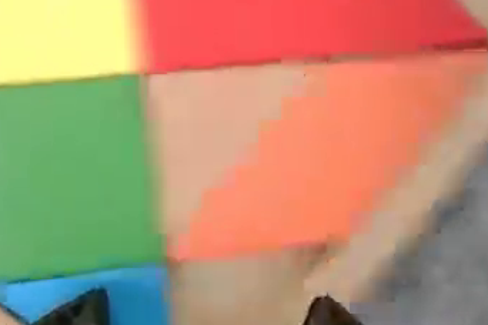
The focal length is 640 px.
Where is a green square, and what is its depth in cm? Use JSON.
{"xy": [56, 157], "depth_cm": 11.9}
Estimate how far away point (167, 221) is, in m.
0.124
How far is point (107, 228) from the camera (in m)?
0.123
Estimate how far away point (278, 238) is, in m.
0.127
